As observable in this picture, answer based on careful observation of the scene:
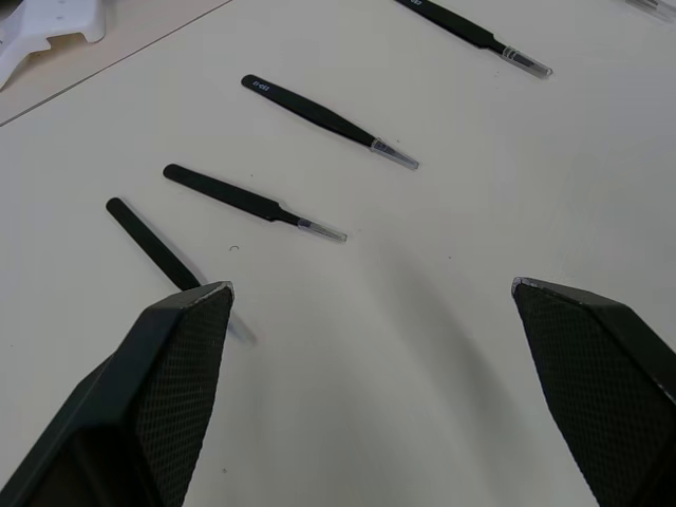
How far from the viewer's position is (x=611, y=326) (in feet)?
0.22

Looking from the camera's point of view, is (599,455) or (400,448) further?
(400,448)

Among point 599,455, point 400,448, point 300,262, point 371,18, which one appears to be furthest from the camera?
point 371,18

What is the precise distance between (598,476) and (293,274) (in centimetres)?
12.2

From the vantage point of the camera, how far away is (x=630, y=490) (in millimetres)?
63

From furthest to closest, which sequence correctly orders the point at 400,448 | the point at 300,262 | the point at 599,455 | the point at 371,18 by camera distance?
the point at 371,18
the point at 300,262
the point at 400,448
the point at 599,455

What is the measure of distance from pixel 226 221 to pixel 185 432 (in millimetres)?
130

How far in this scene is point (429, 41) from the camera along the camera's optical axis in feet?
0.70

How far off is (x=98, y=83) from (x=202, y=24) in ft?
0.25

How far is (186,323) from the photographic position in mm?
72

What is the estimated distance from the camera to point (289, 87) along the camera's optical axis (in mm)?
220

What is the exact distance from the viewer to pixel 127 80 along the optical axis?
259 mm

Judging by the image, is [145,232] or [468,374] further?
[145,232]

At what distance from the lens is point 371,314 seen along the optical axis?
156 millimetres

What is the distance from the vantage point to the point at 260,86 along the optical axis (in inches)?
8.79

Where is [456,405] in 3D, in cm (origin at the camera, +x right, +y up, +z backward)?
(3.8, -5.0, -13.4)

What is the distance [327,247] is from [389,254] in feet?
0.08

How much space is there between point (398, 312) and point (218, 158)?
0.12m

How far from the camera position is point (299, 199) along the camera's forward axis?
0.614ft

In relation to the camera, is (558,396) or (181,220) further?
(181,220)

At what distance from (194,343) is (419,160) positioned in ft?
0.44

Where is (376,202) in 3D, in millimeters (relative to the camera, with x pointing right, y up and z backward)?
(16, 21, -177)

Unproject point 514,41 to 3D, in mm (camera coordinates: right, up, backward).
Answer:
(85, 101, -199)
